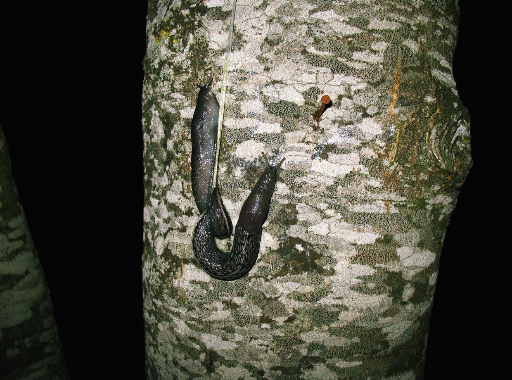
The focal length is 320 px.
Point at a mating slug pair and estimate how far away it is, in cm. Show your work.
Pixel: (214, 203)
Endpoints: (204, 86), (237, 277)
Size in pixels = sqrt((237 - 204)**2 + (277 - 86)**2) = 194 px
Real size ~ 14.8 cm
Distance from the camera = focal length * real size / size in pixels = 320 * 14.8 / 194 = 24.4 cm
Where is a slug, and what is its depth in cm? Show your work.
Pixel: (207, 160)
Endpoints: (200, 85), (215, 236)
Size in pixels = sqrt((215 - 200)**2 + (236 - 85)**2) = 152 px
Real size ~ 11.6 cm
Distance from the camera = focal length * real size / size in pixels = 320 * 11.6 / 152 = 24.4 cm
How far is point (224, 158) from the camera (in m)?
0.247
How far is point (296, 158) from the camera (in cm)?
23.8
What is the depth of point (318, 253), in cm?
24.3
